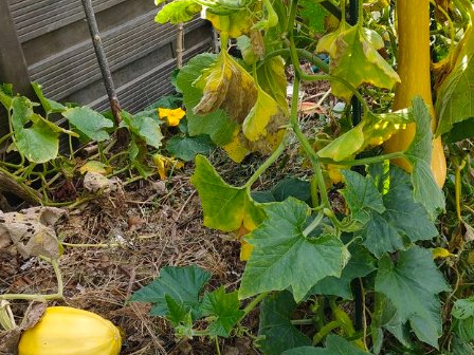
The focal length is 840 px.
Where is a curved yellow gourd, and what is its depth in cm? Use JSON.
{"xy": [69, 344], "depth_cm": 167.9}
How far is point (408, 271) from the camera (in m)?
1.591
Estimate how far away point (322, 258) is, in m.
1.301
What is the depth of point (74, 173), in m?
2.397
